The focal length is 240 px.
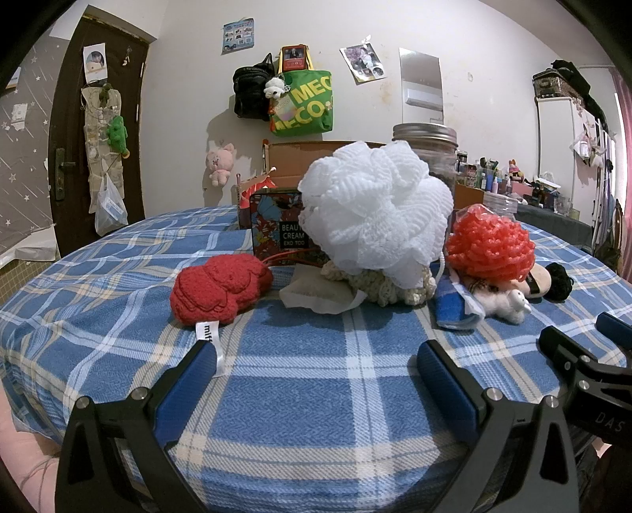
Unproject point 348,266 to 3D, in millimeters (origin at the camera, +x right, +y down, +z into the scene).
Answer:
(17, -4, 126)

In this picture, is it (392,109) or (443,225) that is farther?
(392,109)

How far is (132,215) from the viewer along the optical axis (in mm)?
1246

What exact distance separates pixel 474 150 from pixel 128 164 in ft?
7.63

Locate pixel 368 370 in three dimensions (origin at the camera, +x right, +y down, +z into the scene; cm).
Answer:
(2.4, 4.4, 10.3)

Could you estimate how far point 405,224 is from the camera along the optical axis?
0.357ft

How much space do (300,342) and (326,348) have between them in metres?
0.01

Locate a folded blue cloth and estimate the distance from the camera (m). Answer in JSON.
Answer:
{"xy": [454, 308], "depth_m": 0.125}

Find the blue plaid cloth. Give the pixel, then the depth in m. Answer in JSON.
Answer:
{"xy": [308, 395], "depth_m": 0.091}

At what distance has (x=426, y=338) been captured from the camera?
121 mm

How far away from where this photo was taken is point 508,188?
107.9 cm

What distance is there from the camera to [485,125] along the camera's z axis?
1152mm

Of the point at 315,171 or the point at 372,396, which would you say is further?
the point at 315,171

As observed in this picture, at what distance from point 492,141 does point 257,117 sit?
1592mm

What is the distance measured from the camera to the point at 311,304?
0.472 ft

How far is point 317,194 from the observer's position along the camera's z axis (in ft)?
0.38

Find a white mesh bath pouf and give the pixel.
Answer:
[375, 209]

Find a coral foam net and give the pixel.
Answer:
(490, 245)

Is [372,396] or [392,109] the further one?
[392,109]

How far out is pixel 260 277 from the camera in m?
0.15

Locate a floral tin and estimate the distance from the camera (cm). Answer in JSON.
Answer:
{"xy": [277, 225], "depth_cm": 18.5}

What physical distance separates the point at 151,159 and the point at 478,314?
6.068 ft
